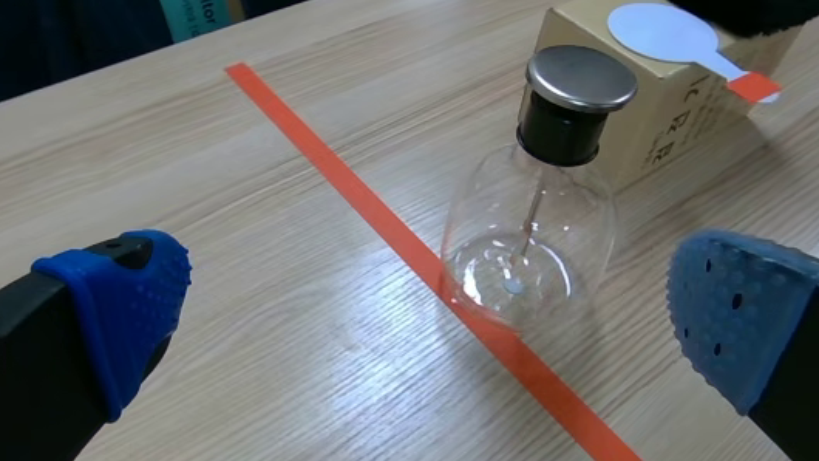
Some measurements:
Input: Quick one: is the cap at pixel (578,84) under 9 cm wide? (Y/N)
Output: Y.
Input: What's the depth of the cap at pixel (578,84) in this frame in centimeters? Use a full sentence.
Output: The distance from the camera to the cap at pixel (578,84) is 26.6 cm.
